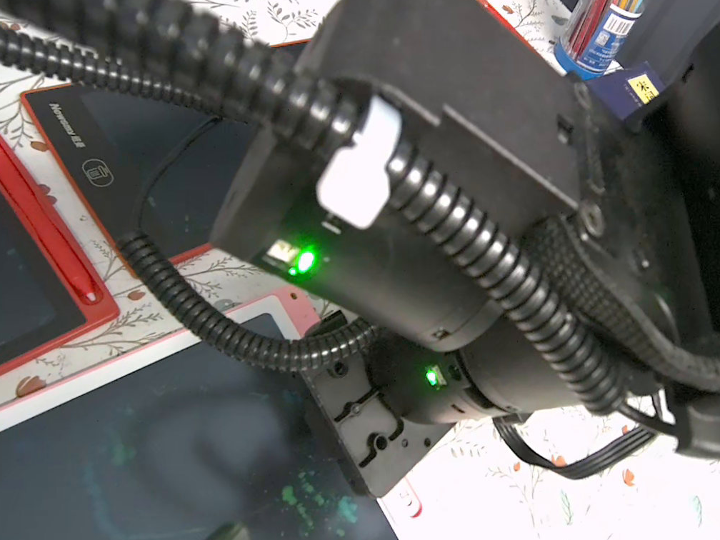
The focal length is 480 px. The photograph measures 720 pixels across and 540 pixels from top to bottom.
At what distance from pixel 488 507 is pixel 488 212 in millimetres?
255

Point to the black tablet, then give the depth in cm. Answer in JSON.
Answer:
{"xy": [71, 130], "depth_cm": 35.2}

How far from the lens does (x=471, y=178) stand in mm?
78

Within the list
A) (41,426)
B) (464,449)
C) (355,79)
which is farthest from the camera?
(464,449)

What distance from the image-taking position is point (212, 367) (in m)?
0.296

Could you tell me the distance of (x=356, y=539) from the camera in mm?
263

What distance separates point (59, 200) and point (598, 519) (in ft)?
1.239

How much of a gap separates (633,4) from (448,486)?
1.547 ft

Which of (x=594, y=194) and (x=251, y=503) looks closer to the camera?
(x=594, y=194)

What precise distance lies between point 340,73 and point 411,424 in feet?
0.496

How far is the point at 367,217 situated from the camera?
0.235ft

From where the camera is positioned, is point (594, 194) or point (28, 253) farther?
point (28, 253)

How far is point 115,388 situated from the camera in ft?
0.933

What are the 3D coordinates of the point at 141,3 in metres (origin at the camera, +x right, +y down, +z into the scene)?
(-0.024, -0.029, 0.064)

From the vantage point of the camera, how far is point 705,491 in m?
0.303

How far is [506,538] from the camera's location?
10.80 inches

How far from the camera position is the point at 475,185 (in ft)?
0.256

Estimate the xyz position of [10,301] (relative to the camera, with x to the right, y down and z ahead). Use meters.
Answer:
(-0.169, 0.016, 0.297)
